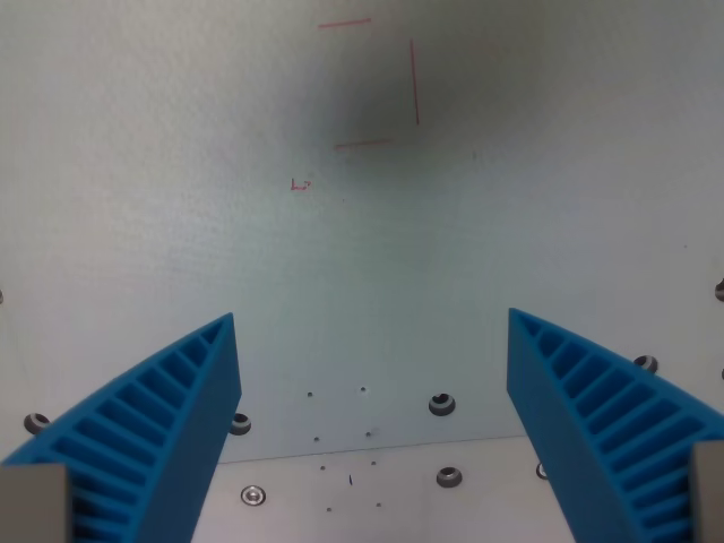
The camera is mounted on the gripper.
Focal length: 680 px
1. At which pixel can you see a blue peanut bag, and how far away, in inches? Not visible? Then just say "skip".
skip
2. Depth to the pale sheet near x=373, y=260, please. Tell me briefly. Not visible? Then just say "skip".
Approximately 16.9 inches.
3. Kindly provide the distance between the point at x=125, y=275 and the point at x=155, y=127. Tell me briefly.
I get 3.8 inches.
